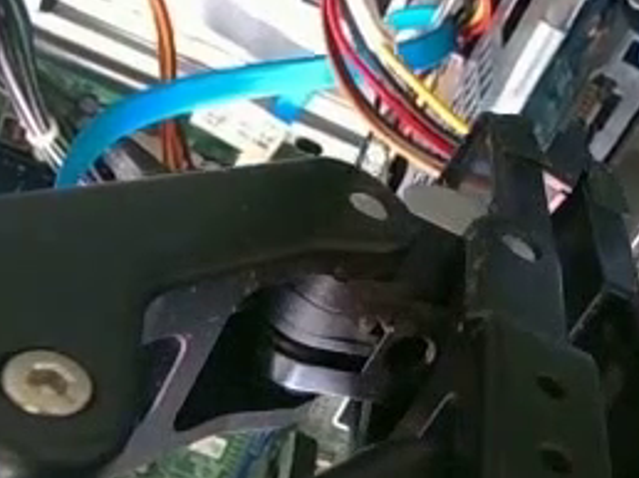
- What's the range from the camera to the point at (87, 283)?
- Close to 8 cm.
- the depth at the point at (112, 107)?
- Roughly 21 cm.
- What's the z-distance of the point at (132, 241) from the camera?
- Looks like 9 cm.
